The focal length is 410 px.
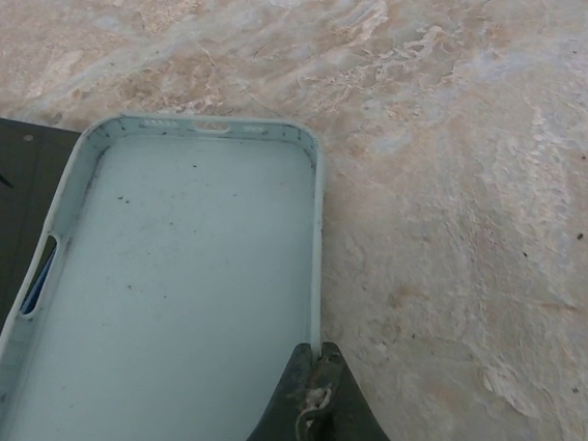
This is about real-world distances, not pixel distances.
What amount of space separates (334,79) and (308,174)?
4.3cm

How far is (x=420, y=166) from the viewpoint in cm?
12.9

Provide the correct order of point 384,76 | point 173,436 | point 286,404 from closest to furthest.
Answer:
point 286,404, point 173,436, point 384,76

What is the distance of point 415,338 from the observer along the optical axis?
10.9 centimetres

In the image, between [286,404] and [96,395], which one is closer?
[286,404]

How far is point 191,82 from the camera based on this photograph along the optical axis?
0.16 metres

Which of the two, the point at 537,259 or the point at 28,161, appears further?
the point at 28,161

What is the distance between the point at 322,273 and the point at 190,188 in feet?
0.17

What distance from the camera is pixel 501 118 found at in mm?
130

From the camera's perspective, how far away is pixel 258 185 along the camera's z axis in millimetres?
131

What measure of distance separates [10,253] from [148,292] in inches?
2.15

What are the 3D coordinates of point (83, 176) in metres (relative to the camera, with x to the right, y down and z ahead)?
(-0.070, -0.015, 0.137)

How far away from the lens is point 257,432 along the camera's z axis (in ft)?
0.19

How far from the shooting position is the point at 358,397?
6.7 cm

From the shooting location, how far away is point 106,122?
0.466ft

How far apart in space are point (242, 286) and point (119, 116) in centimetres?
7.5

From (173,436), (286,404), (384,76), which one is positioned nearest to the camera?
(286,404)

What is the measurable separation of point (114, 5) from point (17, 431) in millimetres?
176

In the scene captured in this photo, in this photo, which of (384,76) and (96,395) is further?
(384,76)

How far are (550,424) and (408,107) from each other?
0.10 metres

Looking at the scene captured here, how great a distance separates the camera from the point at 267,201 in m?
0.13

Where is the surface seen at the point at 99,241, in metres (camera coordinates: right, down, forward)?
(-0.060, 0.006, 0.128)

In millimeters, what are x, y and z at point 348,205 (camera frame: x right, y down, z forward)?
(17, -5, 128)
